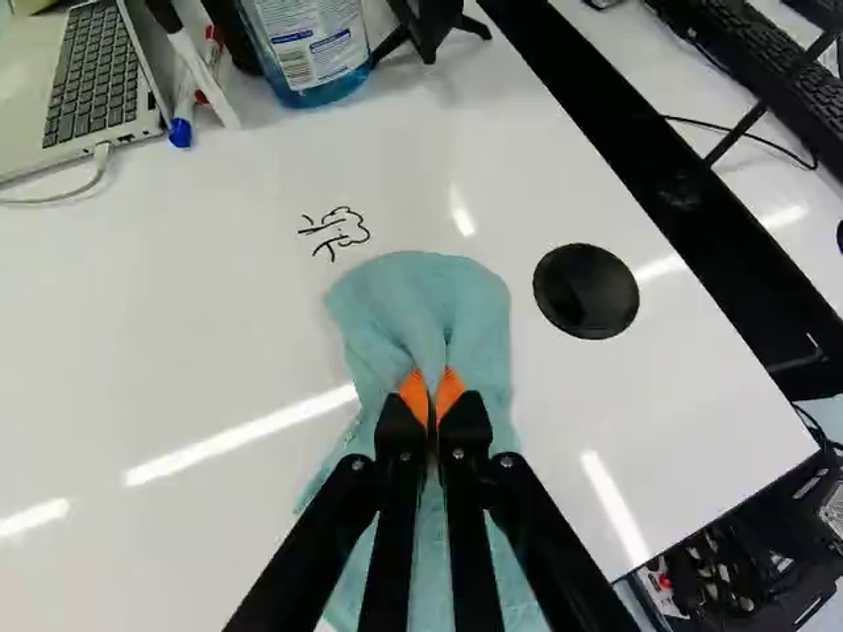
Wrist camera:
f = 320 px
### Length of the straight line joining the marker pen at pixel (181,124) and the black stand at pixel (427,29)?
Approx. 261 millimetres.

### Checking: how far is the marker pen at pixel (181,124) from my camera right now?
Approx. 313 millimetres.

